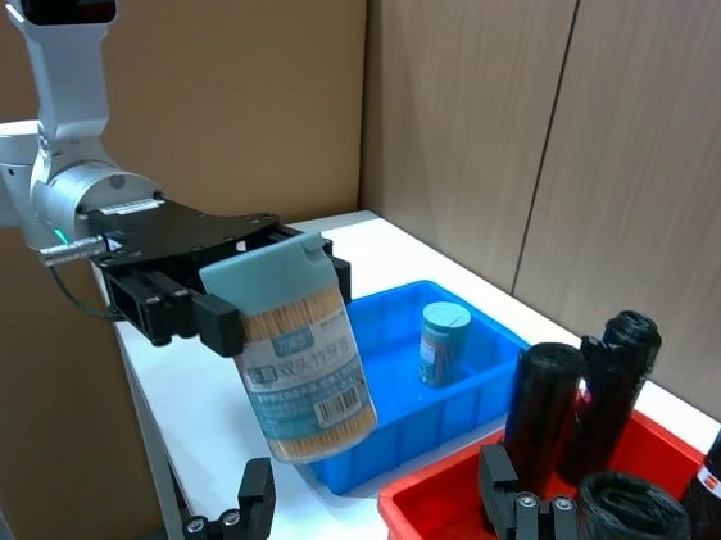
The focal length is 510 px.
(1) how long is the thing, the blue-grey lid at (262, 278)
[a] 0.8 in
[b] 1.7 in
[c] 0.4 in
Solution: b
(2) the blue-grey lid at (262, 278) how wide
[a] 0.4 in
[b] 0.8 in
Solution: b
